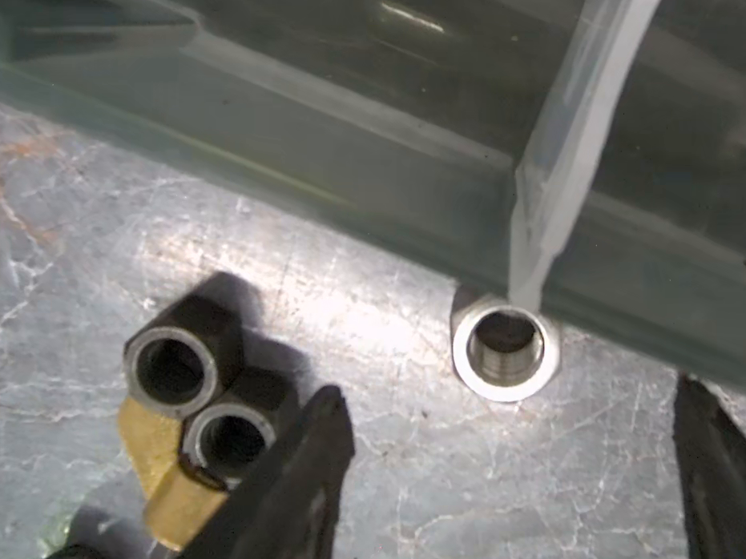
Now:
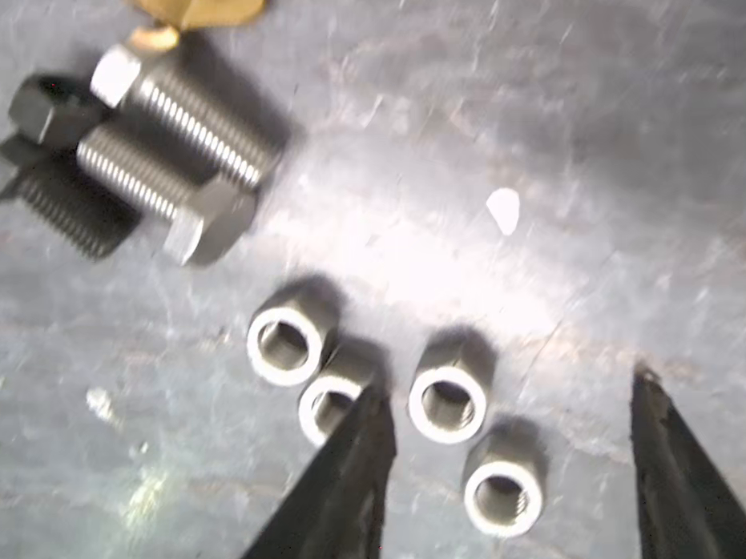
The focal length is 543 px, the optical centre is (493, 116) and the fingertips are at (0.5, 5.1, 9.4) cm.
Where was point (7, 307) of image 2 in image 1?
out of view
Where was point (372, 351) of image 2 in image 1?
out of view
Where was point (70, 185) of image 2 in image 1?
out of view
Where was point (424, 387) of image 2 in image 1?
out of view
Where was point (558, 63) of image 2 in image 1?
[673, 541]
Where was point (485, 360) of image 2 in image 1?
out of view
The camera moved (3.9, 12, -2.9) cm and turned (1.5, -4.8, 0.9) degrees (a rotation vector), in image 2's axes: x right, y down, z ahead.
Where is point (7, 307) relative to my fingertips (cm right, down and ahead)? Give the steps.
In image 1: out of view, so can't triangulate
Depth by eye ≈ 19.0 cm
Right of the camera ≈ -17.1 cm
Down from the camera ≈ 6.3 cm
Offset = (right, down, depth) − fingertips = (-17.1, 6.3, 19.0) − (0.5, 5.1, 9.4) = (-17.6, 1.2, 9.6) cm
If I closed now, would that point be between the fingertips? no
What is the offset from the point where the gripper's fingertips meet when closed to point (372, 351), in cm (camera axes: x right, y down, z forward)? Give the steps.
In image 1: out of view, so can't triangulate
Depth by eye ≈ 18.0 cm
Right of the camera ≈ -4.0 cm
Down from the camera ≈ 7.3 cm
Offset = (right, down, depth) − fingertips = (-4.0, 7.3, 18.0) − (0.5, 5.1, 9.4) = (-4.5, 2.2, 8.6) cm
If I closed now, would that point be between the fingertips? no
